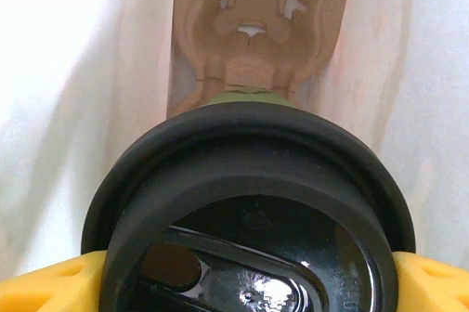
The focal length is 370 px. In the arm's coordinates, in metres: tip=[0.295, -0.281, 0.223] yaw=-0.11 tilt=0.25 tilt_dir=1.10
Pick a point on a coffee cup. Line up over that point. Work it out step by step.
Coffee cup: pixel (251, 209)
Spot straight below the gripper: (250, 270)
Gap right in the picture ~ 0.000 m
Gap up in the picture ~ 0.022 m
Picture right, in the arm's axes = (cos(yaw), sin(yaw)) = (cos(-0.11), sin(-0.11)) = (0.994, -0.110)
Picture up, in the arm's axes = (-sin(yaw), cos(yaw)) = (0.110, 0.994)
Move = gap right * picture right + gap up * picture up = 0.000 * (0.994, -0.110) + 0.022 * (0.110, 0.994) = (0.002, 0.022) m
Target = tip + move = (0.295, -0.281) + (0.002, 0.022) = (0.297, -0.259) m
Length of the move = sqrt(0.002**2 + 0.022**2) = 0.022 m
Lined up before moving (within 0.02 m)? 0.022 >= 0.02, so no
